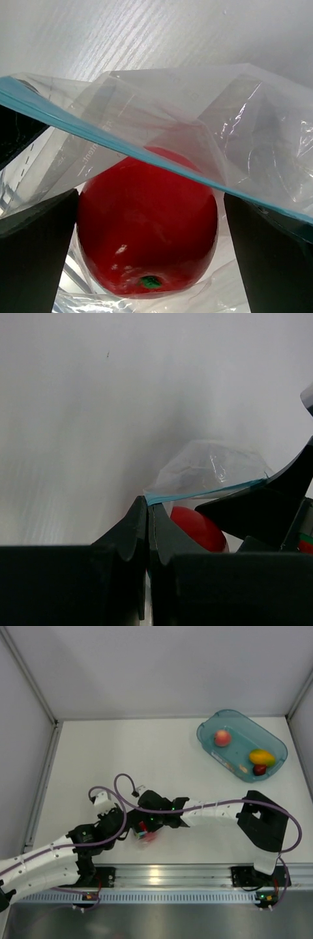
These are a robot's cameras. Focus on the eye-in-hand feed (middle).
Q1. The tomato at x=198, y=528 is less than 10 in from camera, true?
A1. Yes

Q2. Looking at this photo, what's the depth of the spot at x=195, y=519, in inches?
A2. 7.7

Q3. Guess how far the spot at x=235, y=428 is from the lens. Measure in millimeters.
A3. 293

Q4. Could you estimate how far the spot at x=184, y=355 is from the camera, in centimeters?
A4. 26.6

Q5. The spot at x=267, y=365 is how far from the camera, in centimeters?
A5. 32.0

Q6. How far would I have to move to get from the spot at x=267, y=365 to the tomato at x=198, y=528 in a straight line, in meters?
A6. 0.242

